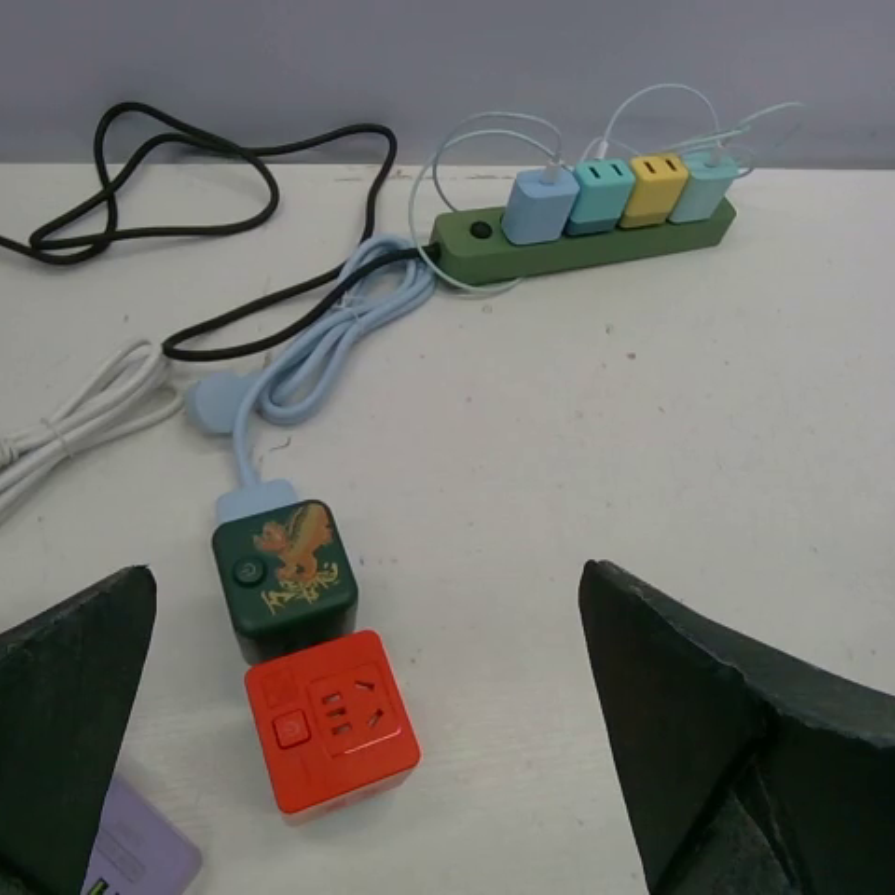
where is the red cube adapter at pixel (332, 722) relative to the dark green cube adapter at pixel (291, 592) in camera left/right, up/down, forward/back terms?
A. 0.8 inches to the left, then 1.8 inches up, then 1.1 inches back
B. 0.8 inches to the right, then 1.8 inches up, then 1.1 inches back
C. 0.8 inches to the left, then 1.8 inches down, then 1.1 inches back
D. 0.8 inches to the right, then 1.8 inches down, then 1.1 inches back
D
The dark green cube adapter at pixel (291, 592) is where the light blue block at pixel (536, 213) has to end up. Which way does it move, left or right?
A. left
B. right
A
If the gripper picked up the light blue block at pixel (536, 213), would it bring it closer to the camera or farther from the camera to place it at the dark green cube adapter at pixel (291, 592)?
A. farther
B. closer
B
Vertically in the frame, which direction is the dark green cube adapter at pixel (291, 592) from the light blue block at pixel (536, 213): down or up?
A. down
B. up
A
